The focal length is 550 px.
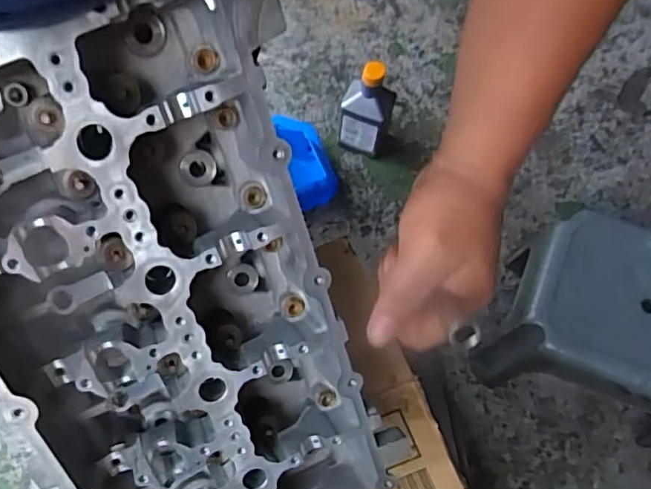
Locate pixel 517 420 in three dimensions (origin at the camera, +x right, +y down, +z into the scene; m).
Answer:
(0.351, 0.331, 1.029)

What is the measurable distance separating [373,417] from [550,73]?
28.4 cm

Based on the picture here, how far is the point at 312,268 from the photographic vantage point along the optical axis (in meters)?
0.41

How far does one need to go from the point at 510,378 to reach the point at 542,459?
154 millimetres

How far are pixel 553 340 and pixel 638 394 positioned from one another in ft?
0.47

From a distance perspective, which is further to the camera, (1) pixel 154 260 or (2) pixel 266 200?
(2) pixel 266 200

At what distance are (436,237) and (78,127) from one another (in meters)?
0.22

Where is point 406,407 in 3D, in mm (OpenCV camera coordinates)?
(91, 189, 624)

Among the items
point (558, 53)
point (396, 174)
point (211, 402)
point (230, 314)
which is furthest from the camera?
point (396, 174)

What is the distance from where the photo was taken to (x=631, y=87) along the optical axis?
4.417 ft

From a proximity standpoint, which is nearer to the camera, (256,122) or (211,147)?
(256,122)

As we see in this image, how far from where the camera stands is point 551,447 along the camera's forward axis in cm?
100.6

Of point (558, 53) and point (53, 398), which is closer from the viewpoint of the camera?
point (558, 53)

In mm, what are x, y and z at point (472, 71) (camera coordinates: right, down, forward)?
(80, -95, 339)

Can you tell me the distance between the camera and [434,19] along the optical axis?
139.7 centimetres

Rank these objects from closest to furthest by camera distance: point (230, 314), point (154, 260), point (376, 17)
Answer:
point (154, 260) < point (230, 314) < point (376, 17)

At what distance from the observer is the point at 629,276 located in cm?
97.8

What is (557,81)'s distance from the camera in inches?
12.59

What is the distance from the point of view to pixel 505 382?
1.04 metres

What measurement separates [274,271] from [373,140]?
77.8cm

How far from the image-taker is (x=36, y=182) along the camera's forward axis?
40.1 centimetres

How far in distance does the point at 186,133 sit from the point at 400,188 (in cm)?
84.0

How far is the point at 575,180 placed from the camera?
48.60 inches
